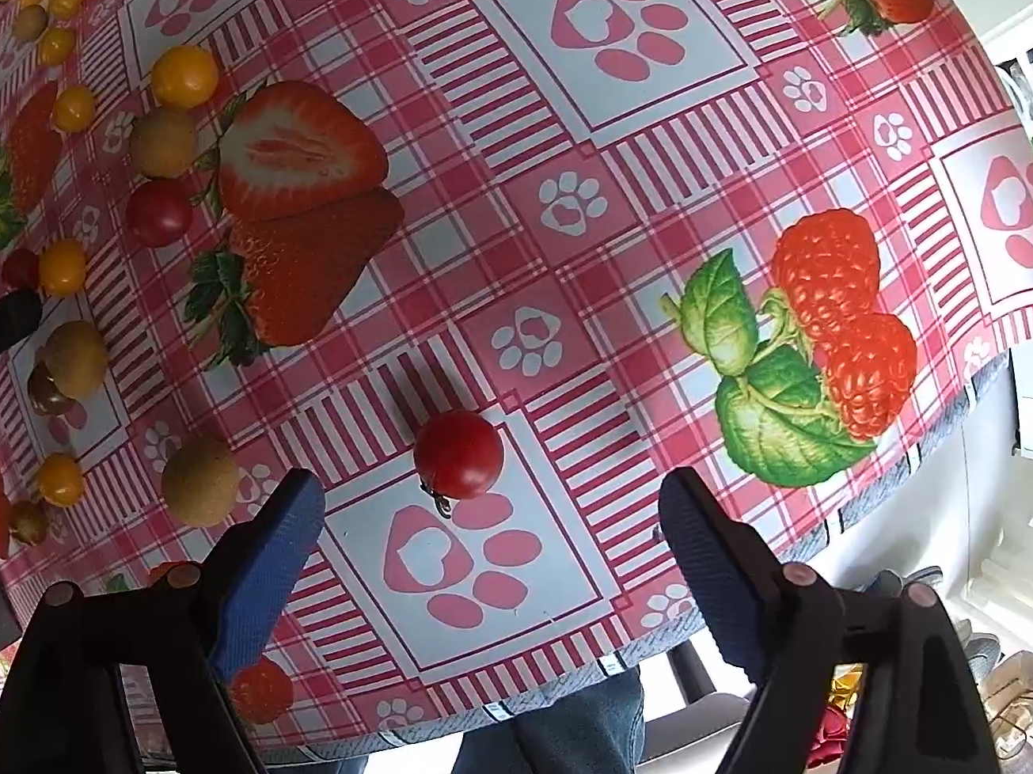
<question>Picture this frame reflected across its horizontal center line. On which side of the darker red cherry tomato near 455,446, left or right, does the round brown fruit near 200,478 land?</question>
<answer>left</answer>
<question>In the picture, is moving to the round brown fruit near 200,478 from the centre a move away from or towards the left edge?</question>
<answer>towards</answer>
